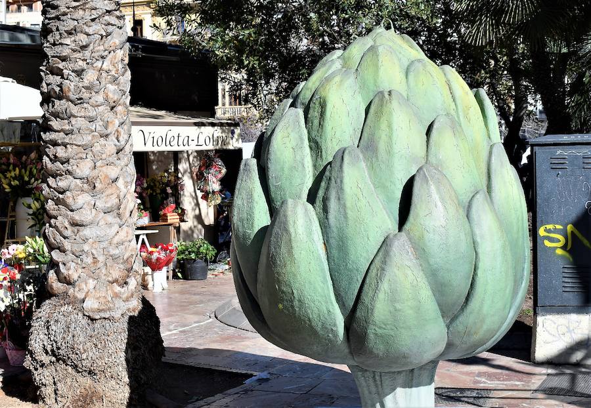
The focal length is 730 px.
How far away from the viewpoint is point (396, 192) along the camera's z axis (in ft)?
6.84

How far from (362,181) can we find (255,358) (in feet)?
16.9

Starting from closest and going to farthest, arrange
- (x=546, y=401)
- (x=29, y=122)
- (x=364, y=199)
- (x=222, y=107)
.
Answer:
(x=364, y=199)
(x=546, y=401)
(x=29, y=122)
(x=222, y=107)

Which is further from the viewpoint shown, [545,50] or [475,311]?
[545,50]

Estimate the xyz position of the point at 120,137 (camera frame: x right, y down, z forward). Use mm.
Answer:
(-1358, -517, 5633)

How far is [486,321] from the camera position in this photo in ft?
7.02

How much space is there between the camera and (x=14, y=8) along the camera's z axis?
2857 inches

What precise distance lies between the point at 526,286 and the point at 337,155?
817mm

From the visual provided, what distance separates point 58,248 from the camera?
5.43 meters

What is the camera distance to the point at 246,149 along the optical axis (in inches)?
600

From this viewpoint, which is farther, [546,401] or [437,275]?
[546,401]

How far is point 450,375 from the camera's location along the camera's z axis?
6.07 metres

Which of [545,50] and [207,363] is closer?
[207,363]

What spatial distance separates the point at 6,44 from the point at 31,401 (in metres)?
7.41

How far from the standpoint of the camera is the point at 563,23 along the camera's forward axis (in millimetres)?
9133

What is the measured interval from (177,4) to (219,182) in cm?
327

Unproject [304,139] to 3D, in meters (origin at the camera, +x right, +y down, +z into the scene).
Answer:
(0.03, -0.20, 2.20)

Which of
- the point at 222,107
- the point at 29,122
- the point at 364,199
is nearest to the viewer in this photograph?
the point at 364,199

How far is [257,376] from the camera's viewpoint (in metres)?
6.12

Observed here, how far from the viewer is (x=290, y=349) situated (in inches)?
89.7

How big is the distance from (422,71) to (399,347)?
847 mm

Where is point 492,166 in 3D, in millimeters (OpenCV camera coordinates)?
(604, -116, 2223)

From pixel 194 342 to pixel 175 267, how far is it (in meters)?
4.81
